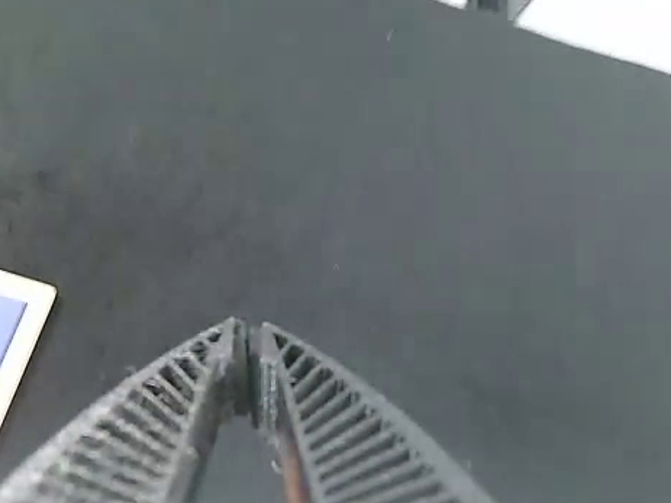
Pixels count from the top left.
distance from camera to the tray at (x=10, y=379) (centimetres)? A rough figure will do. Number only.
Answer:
32
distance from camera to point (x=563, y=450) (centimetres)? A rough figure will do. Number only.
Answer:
39
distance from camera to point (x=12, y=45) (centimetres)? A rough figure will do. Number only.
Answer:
40
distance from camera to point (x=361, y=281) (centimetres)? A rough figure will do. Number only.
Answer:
40
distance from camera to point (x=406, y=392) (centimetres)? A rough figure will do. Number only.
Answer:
38
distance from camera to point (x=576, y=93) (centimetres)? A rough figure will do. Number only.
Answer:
50
